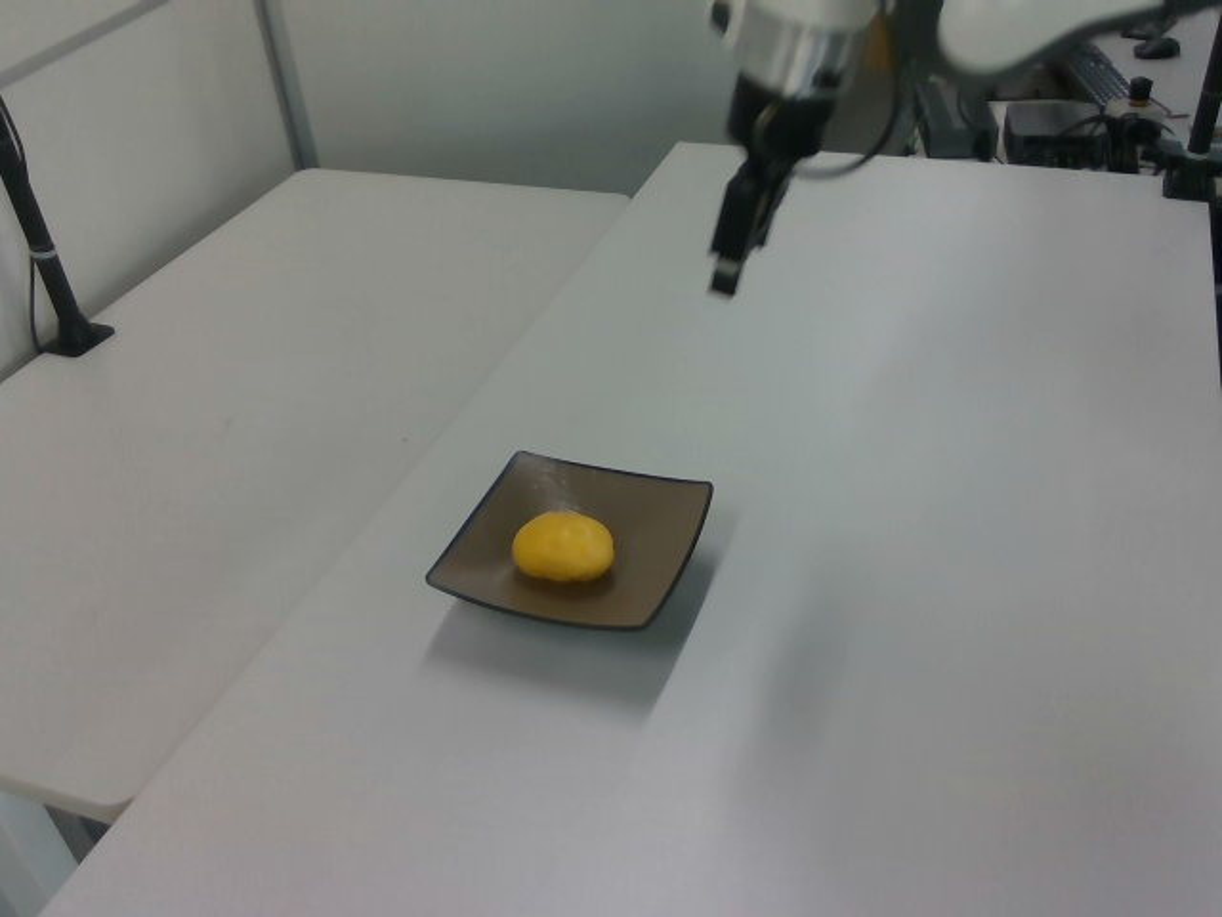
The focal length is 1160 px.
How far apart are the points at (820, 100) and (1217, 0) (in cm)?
25.5
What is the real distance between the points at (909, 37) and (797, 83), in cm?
10.5
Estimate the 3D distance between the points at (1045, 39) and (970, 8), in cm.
5.4
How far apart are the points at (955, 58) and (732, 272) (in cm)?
24.3
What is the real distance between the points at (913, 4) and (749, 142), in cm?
17.4
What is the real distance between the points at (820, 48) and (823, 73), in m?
0.02
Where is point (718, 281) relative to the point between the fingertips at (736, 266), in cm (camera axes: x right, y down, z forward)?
-1.9, 2.0, -4.8
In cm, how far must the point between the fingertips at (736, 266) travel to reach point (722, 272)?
6.1
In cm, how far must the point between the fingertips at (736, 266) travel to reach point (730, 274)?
6.1
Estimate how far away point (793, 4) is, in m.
0.78
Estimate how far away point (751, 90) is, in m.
0.83
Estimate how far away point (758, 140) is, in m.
0.85
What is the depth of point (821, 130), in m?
0.85
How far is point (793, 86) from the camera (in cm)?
80.9
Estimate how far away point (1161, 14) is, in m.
0.70
